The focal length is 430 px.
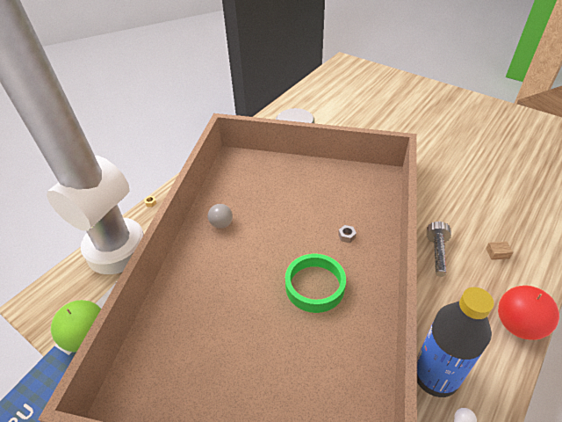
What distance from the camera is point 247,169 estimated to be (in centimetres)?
85.7

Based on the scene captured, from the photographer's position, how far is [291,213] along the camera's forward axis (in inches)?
30.30

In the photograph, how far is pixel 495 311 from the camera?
626 millimetres

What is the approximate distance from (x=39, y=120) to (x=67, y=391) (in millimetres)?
315

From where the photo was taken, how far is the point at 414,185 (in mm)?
707

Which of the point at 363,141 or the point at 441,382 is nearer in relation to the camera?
the point at 441,382

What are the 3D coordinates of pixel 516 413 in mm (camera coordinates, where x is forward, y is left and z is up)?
(528, -290, -249)

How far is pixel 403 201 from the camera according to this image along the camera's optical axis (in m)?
0.75

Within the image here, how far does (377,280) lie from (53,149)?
48.8 centimetres

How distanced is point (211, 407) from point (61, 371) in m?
0.22

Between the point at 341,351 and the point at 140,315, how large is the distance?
11.68 inches

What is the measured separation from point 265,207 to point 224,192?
0.294ft

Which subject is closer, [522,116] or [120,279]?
[120,279]

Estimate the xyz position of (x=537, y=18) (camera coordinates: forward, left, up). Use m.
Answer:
(2.340, -1.401, 1.046)

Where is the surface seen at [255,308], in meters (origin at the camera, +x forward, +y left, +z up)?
(0.637, 0.038, -0.144)

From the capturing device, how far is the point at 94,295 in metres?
0.66

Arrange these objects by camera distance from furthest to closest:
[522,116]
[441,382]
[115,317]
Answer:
[522,116] > [115,317] > [441,382]

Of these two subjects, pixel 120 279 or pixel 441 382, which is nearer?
pixel 441 382

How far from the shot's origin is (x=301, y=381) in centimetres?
56.0

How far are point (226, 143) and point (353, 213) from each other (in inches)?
12.41

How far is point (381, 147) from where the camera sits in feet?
2.71

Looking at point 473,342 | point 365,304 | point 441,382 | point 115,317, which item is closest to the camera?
point 473,342

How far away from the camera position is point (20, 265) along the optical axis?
1.72 m
